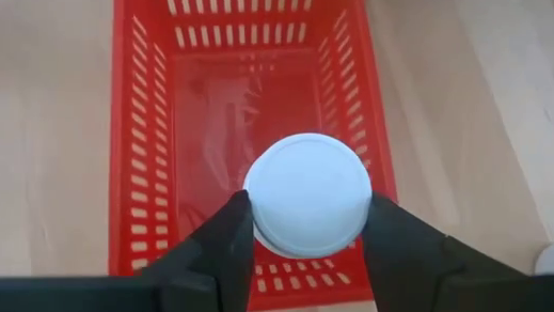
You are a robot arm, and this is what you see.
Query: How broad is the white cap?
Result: About 1.3 in
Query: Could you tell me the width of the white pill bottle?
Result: About 1.3 in
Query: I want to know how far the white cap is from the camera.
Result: About 3.8 in
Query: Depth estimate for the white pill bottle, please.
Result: About 3.8 in
